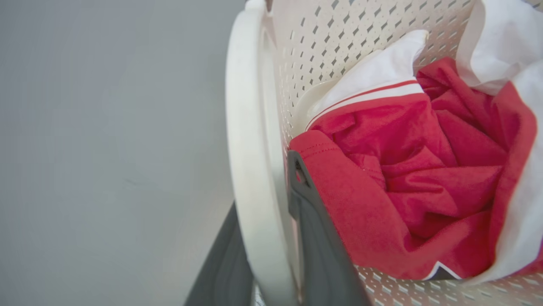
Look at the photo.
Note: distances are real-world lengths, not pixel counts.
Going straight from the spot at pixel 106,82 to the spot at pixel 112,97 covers 2 centimetres.
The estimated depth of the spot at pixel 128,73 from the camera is 23 centimetres.
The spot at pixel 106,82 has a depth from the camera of 23 centimetres.
